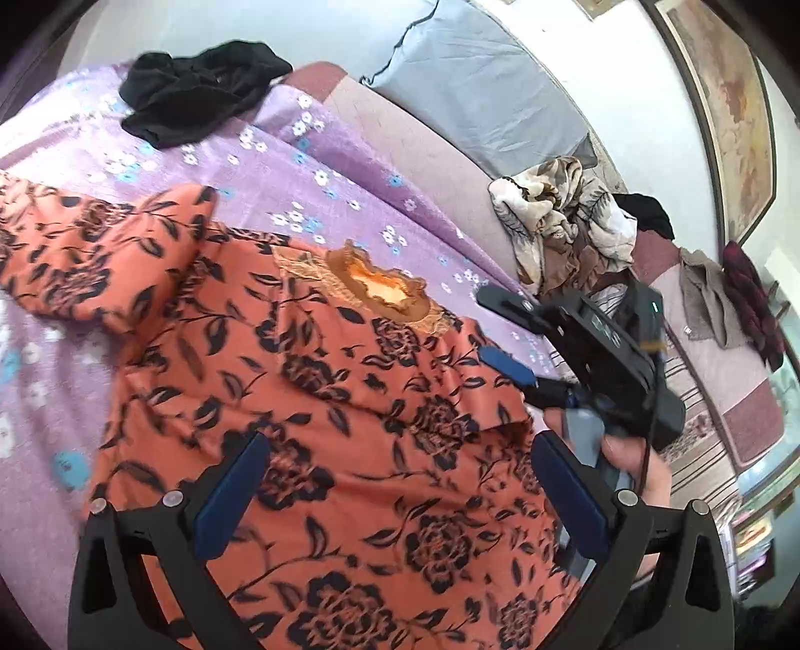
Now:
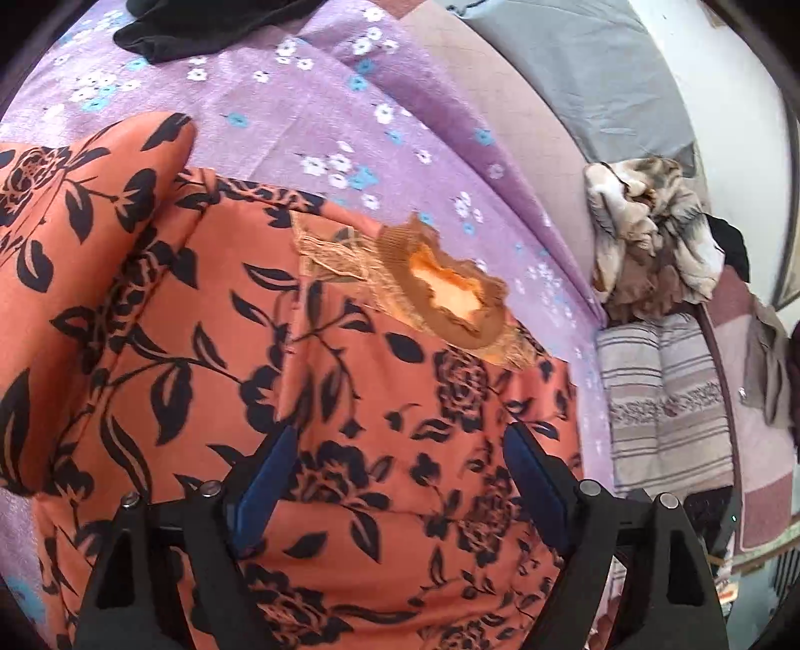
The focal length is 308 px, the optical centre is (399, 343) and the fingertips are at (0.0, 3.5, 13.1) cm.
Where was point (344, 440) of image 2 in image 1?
[317, 357]
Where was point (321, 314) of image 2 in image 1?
[296, 292]
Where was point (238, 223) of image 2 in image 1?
[242, 251]
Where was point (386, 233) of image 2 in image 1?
[330, 254]
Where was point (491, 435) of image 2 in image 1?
[426, 373]
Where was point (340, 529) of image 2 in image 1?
[320, 413]
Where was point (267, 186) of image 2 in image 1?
[255, 231]
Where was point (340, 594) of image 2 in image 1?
[324, 456]
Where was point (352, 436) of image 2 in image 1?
[322, 355]
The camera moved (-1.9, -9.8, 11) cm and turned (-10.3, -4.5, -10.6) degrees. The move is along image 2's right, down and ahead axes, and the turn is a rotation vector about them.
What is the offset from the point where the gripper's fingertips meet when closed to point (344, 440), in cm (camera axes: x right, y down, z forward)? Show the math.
Match in image 1: (317, 357)
Lens distortion: small
Corrected for the turn = (317, 357) rotated by (10.3, 4.5, 10.6) degrees = (345, 289)
Shift in y = 289 − 440 = -151 px
Pixels from centre = 289 − 343 = -54 px
Depth = (focal length × move down − pixels from centre × move ahead) / shift = (308 × (-9.8) − (-54) × 11) / (-151) = (-3018.4 − (-594)) / (-151) = -2424.4 / (-151) = 16.1 cm
Right of the camera ≈ -3.0 cm
Down from the camera ≈ 5.3 cm
From the fingertips = (right, down, depth) − fingertips = (-3.0, 5.3, 16.1) − (0.0, 3.5, 13.1) = (-3.0, 1.8, 3.0) cm
Would closing now pinch that exact spot? no
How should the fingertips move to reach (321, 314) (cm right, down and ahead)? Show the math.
Match in image 1: (296, 292)
Lens distortion: small
Corrected for the turn = (296, 292) rotated by (10.3, 4.5, 10.6) degrees = (334, 218)
Shift in y = 218 − 314 = -96 px
Pixels from centre = 218 − 343 = -125 px
Depth = (focal length × move down − pixels from centre × move ahead) / shift = (308 × (-9.8) − (-125) × 11) / (-96) = (-3018.4 − (-1375)) / (-96) = -1643.4 / (-96) = 17.1 cm
Right of the camera = (x − centre x) × depth / focal length = (321 − 399) × 17.1 / 308 = -4.3 cm
Down from the camera = (y − centre y) × depth / focal length = (314 − 343) × 17.1 / 308 = -1.6 cm
From the fingertips = (right, down, depth) − fingertips = (-4.3, -1.6, 17.1) − (0.0, 3.5, 13.1) = (-4.3, -5.1, 4.0) cm
Would closing now pinch that exact spot? no
